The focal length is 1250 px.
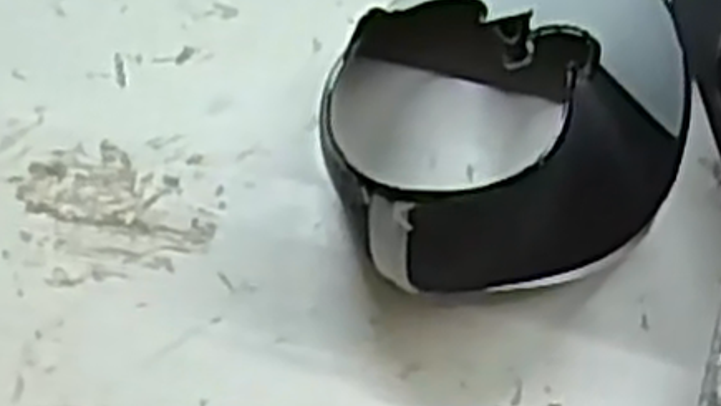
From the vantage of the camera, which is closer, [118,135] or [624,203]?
[624,203]

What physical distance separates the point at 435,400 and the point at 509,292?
5.5cm

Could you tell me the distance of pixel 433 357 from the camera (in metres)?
0.48

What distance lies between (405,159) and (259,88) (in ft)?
0.27

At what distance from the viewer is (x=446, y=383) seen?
46.9 cm

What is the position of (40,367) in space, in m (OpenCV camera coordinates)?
(-0.125, 0.064, 0.496)

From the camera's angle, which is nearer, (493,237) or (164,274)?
(493,237)

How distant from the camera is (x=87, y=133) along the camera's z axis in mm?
575

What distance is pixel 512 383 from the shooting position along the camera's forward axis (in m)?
0.47

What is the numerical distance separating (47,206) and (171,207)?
5.5 centimetres

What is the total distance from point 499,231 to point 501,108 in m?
0.11

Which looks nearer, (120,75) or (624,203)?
(624,203)

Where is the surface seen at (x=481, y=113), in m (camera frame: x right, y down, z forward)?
(0.054, -0.040, 0.556)

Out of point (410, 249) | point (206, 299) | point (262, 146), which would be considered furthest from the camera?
point (262, 146)

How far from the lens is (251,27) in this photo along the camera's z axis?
2.001 feet

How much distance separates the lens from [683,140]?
1.726ft

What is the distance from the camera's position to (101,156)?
565 mm

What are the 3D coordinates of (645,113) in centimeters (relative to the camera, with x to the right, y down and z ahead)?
(12.1, -3.8, 52.5)

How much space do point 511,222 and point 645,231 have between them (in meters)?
0.07

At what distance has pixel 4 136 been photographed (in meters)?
0.58

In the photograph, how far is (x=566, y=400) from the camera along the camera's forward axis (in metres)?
0.46

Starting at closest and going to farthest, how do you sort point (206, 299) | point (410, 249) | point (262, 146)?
point (410, 249) < point (206, 299) < point (262, 146)

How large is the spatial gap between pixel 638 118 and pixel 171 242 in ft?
0.67
